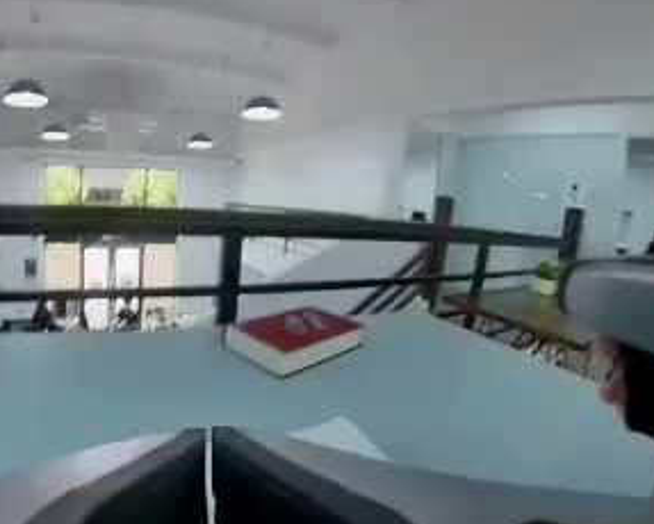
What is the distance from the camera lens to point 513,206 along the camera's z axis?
4.86 meters

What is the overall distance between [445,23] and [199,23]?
3009 millimetres

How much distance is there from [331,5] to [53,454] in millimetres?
4970

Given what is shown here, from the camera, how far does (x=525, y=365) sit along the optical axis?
0.80 m

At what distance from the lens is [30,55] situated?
3.27 metres

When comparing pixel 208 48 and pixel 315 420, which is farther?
pixel 208 48

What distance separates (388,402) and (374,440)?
11.6 cm

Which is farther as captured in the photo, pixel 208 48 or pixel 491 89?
pixel 208 48

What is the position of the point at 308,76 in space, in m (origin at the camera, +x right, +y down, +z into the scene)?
(-0.159, -2.990, 5.320)

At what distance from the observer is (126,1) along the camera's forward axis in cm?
298.5

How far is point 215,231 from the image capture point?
3.020 feet

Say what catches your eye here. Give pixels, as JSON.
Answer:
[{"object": "white page", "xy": [340, 440]}]

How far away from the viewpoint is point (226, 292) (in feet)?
3.26

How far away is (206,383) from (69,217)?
21.28 inches

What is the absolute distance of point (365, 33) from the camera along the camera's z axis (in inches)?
174.70

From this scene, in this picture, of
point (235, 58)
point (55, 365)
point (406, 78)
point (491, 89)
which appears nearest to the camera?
point (55, 365)

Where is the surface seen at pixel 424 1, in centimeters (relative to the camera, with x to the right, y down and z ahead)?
(133.9, -300.6, 369.3)

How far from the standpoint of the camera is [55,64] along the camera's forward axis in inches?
144.52
